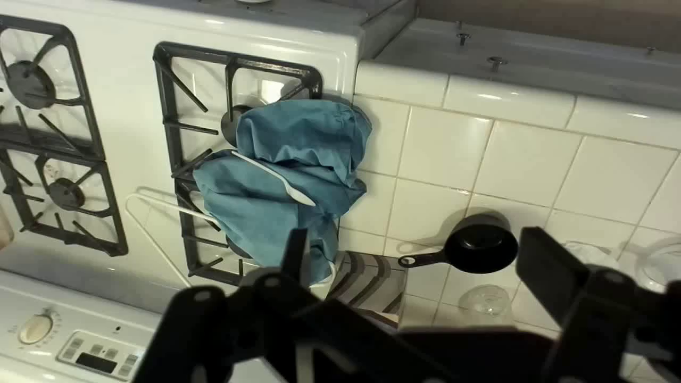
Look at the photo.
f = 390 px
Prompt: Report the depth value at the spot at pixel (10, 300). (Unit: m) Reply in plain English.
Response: Around 0.739 meters.

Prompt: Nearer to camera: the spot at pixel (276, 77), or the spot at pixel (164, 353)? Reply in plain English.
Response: I'd say the spot at pixel (164, 353).

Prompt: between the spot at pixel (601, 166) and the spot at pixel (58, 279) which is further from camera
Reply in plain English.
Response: The spot at pixel (58, 279) is the farther one.

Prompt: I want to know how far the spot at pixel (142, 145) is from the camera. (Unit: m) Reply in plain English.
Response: Roughly 0.687 meters from the viewpoint.

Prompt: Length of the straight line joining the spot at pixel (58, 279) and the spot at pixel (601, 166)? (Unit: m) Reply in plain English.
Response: Around 1.055 meters, point to point.

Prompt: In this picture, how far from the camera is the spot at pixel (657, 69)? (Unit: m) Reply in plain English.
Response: 0.602 meters, roughly.

